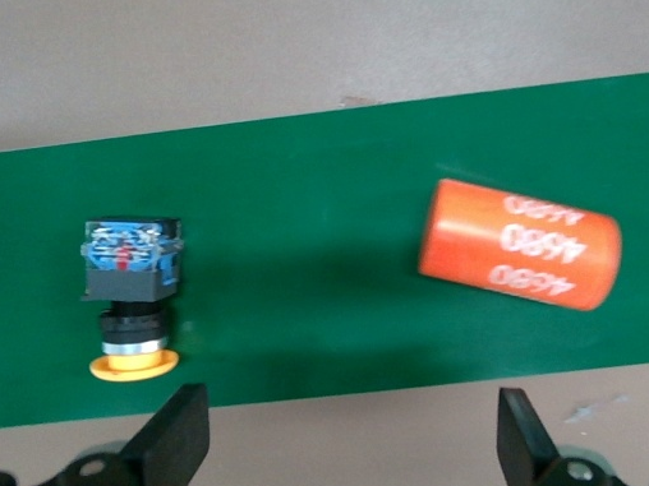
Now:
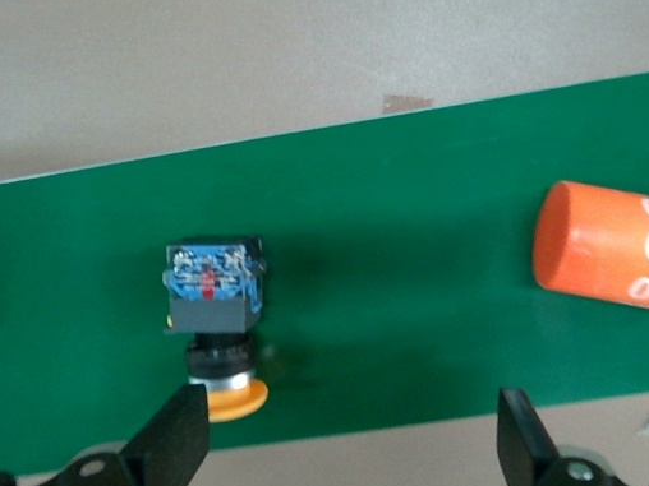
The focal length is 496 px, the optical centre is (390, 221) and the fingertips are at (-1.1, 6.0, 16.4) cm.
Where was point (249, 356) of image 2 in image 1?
[160, 325]
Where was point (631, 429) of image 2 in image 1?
[560, 417]
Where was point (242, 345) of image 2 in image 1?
[152, 314]
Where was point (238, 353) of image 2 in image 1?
[148, 322]
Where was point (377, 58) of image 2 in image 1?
[335, 61]
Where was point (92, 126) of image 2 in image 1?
[69, 111]
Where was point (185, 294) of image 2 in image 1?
[101, 264]
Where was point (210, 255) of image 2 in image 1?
[125, 231]
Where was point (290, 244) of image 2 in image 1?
[210, 227]
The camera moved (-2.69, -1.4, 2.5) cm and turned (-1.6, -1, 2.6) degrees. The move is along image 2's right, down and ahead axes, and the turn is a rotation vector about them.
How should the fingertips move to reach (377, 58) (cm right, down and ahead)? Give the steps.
Same point in image 1: (335, 61)
Lens distortion: small
With the camera's turn undone = (335, 61) rotated by (1.6, 1, -2.6) degrees = (336, 48)
Parallax in x = 336 − 377 = -41 px
Pixels from centre = 336 − 390 = -54 px
Depth = (focal length × move right − pixels from centre × move ahead) ÷ parallax = (496 × (-2.69) − (-54) × 2.5) ÷ (-41) = (-1334.24 − (-135)) ÷ (-41) = -1199.24 ÷ (-41) = 29.2 cm
Right of the camera = (x − centre x) × depth ÷ focal length = (377 − 390) × 29.2 ÷ 496 = -0.8 cm
Down from the camera = (y − centre y) × depth ÷ focal length = (58 − 221) × 29.2 ÷ 496 = -9.6 cm
From the fingertips = (right, down, depth) − fingertips = (-0.8, -9.6, 29.2) − (-1.1, 6.0, 16.4) = (0.3, -15.6, 12.8) cm
Between the fingers? no
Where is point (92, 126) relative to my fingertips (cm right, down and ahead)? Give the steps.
Same point in image 1: (69, 111)
Lens distortion: small
With the camera's turn undone = (69, 111) rotated by (1.6, 1, -2.6) degrees = (74, 112)
Parallax in x = 74 − 92 = -18 px
Pixels from centre = 74 − 390 = -316 px
Depth = (focal length × move right − pixels from centre × move ahead) ÷ parallax = (496 × (-2.69) − (-316) × 2.5) ÷ (-18) = (-1334.24 − (-790)) ÷ (-18) = -544.24 ÷ (-18) = 30.2 cm
Right of the camera ≈ -18.3 cm
Down from the camera ≈ -5.8 cm
From the fingertips = (right, down, depth) − fingertips = (-18.3, -5.8, 30.2) − (-1.1, 6.0, 16.4) = (-17.2, -11.8, 13.8) cm
Between the fingers? no
